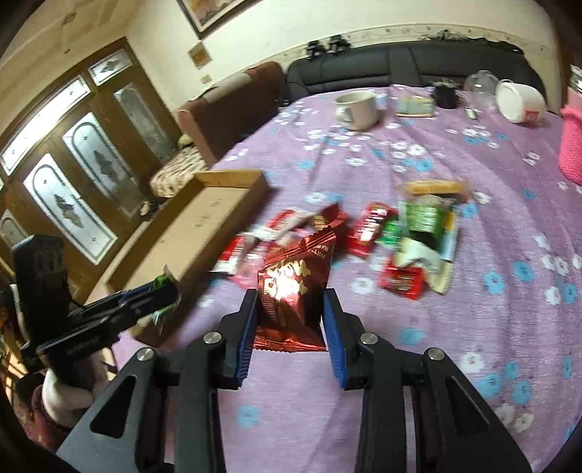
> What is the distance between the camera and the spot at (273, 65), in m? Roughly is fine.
It's about 1.49m away.
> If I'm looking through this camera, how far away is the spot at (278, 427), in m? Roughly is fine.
Maybe 0.13m.
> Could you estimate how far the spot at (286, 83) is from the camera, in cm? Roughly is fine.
145cm.
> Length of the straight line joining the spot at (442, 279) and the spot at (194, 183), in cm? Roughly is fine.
Estimated: 46cm.
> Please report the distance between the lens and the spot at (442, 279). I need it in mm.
Roughly 160mm from the viewpoint.
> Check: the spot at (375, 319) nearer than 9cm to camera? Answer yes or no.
no
